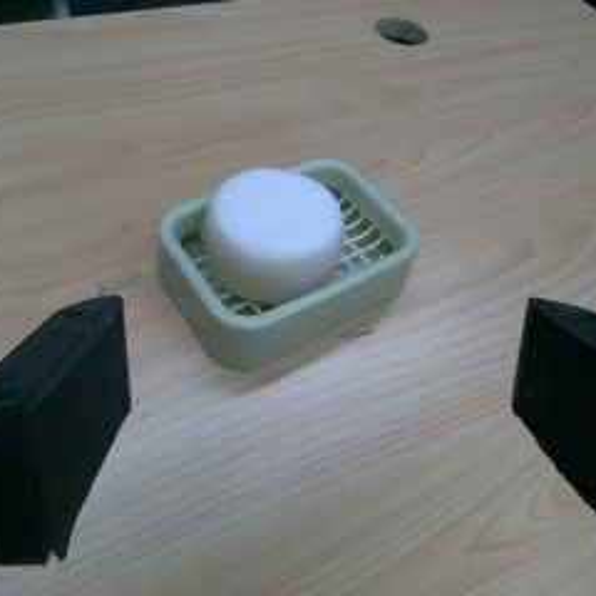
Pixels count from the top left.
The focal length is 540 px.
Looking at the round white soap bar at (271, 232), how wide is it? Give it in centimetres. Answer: roughly 6.2 centimetres
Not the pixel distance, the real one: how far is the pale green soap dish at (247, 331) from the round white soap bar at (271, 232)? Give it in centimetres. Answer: Estimated: 4.5 centimetres.
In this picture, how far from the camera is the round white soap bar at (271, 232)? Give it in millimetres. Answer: The camera is 239 millimetres from the round white soap bar at (271, 232).
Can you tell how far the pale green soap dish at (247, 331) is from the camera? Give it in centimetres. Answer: 23.3 centimetres from the camera.
